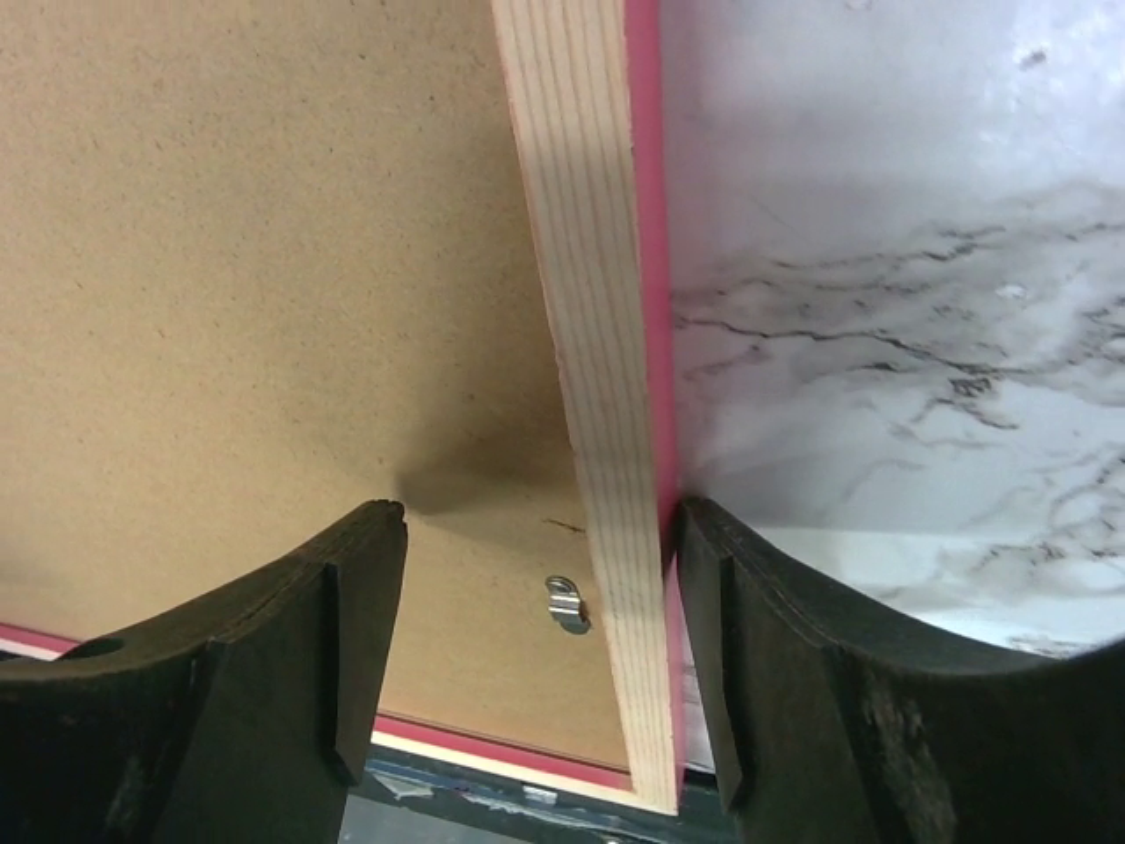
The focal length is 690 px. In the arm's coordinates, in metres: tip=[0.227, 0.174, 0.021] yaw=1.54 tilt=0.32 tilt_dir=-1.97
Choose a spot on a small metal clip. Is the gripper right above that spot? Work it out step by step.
Small metal clip: pixel (568, 611)
Spot straight below the gripper: (543, 506)
Offset right in the picture ≈ 0.005 m
Offset up in the picture ≈ -0.040 m
Picture right, in the arm's axes = (cos(yaw), sin(yaw)) = (cos(1.54), sin(1.54)) = (0.031, 1.000)
Picture up, in the arm's axes = (-sin(yaw), cos(yaw)) = (-1.000, 0.031)
Move = offset right × picture right + offset up × picture up = 0.005 × (0.031, 1.000) + (-0.040) × (-1.000, 0.031) = (0.040, 0.004) m
New position = tip + move = (0.227, 0.174) + (0.040, 0.004) = (0.267, 0.178) m
Distance to move = √(0.040² + 0.004²) = 0.040 m
Lined up (within 0.02 m)? 0.040 ≥ 0.02, so no
